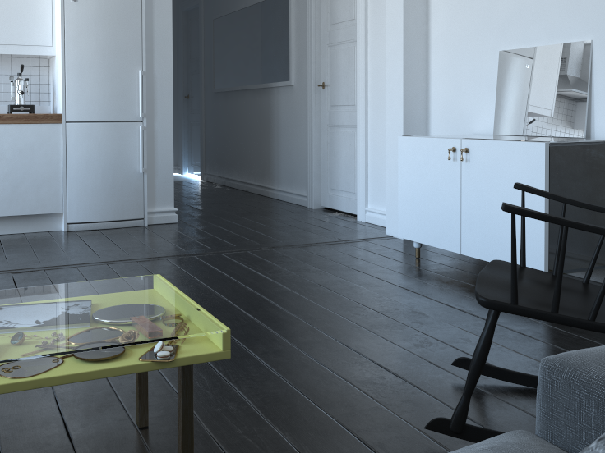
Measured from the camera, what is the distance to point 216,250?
4618 mm

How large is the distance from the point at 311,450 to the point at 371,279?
1.96 metres

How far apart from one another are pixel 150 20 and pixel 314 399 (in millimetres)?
4062

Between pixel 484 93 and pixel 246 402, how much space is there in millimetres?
2872

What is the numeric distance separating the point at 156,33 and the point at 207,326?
130 inches

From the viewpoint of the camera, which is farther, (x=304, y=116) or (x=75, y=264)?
(x=304, y=116)

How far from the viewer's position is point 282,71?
23.2ft

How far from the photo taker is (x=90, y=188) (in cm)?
542

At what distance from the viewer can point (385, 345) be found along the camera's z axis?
9.09 ft

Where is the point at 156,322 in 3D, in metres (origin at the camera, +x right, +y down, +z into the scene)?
(-1.42, 0.92, 7.19)

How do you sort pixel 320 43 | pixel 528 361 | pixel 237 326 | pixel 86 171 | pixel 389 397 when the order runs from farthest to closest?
pixel 320 43, pixel 86 171, pixel 237 326, pixel 528 361, pixel 389 397

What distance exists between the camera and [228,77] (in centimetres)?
845

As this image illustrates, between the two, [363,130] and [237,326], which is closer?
[237,326]

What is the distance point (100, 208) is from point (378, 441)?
394cm

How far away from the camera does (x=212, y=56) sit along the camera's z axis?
892 centimetres

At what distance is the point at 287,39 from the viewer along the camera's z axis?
691 cm

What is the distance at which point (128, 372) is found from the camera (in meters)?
1.51

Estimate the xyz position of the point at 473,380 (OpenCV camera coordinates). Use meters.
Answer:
(0.44, 0.39, 1.93)

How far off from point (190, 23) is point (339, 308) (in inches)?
300

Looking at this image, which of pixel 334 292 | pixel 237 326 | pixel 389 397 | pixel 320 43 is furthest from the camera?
pixel 320 43

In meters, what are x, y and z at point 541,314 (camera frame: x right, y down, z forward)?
(0.60, 0.22, 1.85)

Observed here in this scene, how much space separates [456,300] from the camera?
11.2 feet

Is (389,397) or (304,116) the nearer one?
(389,397)
